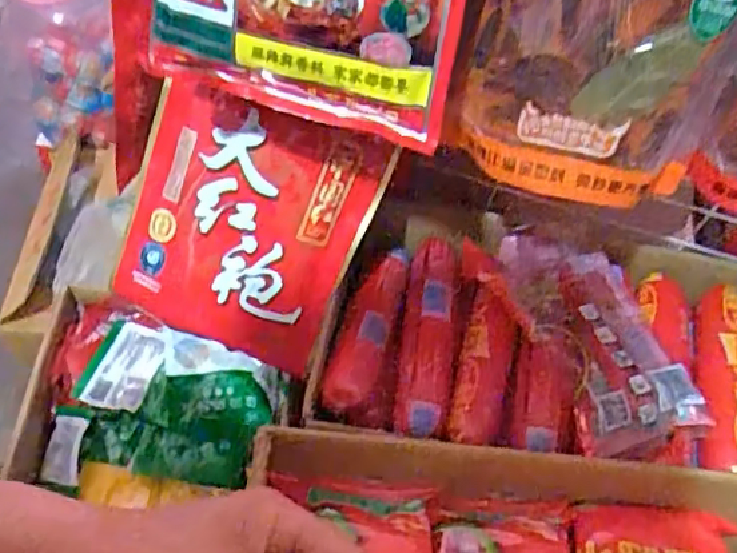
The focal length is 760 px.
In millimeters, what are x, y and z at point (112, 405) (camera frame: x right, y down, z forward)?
(-259, 131, 773)

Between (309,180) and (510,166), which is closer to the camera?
(510,166)

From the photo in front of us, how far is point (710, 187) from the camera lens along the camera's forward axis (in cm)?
49.6

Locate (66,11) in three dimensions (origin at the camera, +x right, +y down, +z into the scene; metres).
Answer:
(-0.421, -0.369, 1.063)

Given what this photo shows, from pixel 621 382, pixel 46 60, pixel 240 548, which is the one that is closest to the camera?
pixel 240 548

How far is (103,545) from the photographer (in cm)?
32.1

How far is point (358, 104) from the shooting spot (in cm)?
42.4

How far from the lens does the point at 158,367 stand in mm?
787

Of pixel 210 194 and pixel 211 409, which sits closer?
pixel 210 194

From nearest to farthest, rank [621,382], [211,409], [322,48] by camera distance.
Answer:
[322,48] < [621,382] < [211,409]

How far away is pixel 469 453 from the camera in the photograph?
1.554ft

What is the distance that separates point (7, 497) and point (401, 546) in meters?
0.241

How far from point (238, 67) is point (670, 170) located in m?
0.265

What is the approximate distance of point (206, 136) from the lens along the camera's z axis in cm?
55.2

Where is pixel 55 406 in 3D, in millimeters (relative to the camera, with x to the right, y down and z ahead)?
(-320, 133, 781)

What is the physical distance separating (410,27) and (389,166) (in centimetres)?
16.6

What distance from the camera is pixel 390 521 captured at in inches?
19.25

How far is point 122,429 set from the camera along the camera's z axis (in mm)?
769

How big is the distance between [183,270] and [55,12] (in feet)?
2.147

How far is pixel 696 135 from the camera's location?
45.1cm

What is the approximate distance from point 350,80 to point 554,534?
0.311m

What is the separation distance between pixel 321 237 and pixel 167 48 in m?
0.183

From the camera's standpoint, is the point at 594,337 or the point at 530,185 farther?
the point at 594,337
